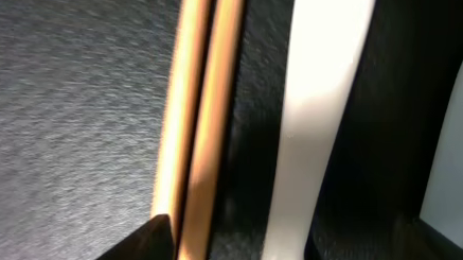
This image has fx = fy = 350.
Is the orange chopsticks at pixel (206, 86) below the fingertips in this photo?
no
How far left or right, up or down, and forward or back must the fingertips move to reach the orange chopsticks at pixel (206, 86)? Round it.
left by 0.02m, up by 0.04m, forward by 0.02m
